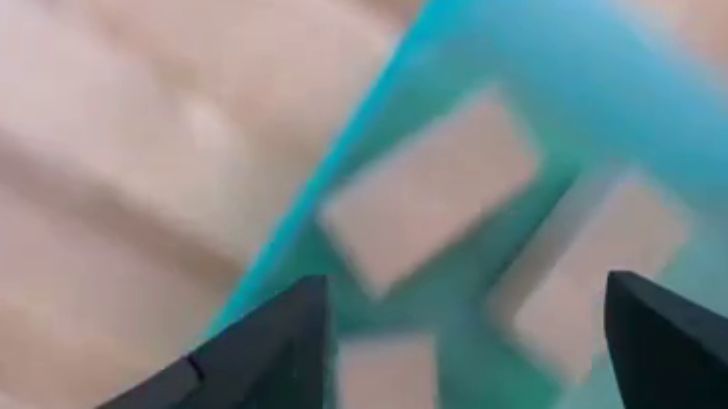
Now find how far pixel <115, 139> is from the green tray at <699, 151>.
19.7 cm
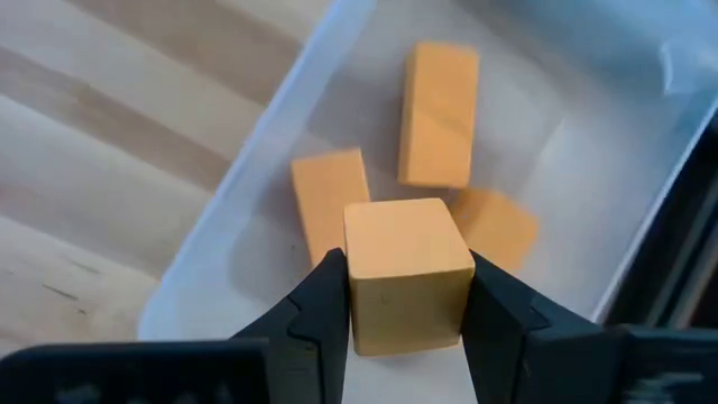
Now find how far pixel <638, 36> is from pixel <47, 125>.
24.0 cm
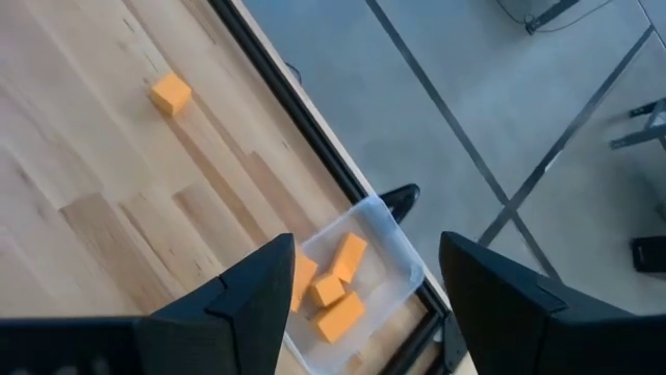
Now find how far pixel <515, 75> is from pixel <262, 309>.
271.0 cm
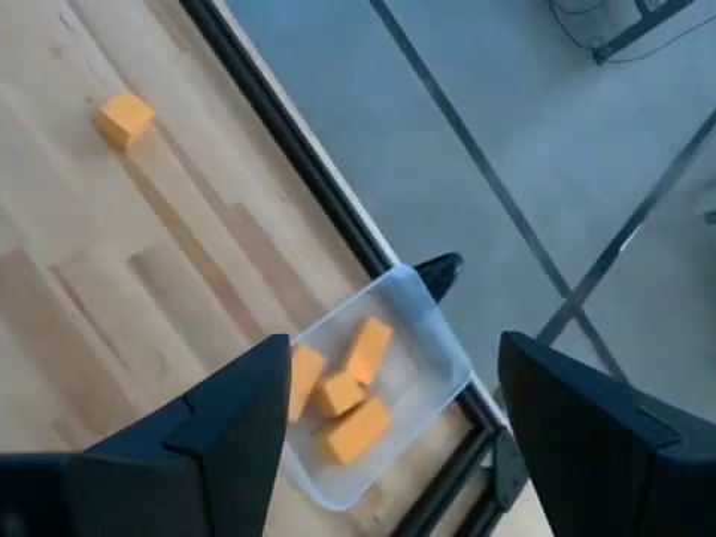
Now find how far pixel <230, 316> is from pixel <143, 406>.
9.7 cm
